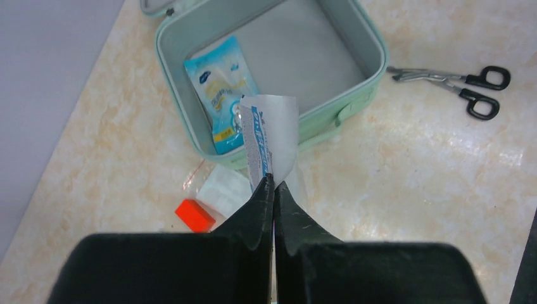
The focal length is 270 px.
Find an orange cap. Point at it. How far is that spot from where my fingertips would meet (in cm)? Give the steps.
Where the fingertips would meet: at (272, 187), depth ≈ 14.9 cm
Orange cap: at (198, 220), depth ≈ 37.6 cm
Forward = object depth - fingertip depth = 37.6 - 14.9 = 22.7 cm
Right of the fingertips ≈ -10.2 cm
Down from the fingertips ≈ 7.4 cm
Distance = √(forward² + right² + down²) = √(22.7² + (-10.2)² + 7.4²) = 26.0 cm
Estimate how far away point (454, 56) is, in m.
0.366
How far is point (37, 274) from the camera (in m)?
0.445
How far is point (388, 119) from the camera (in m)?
0.371
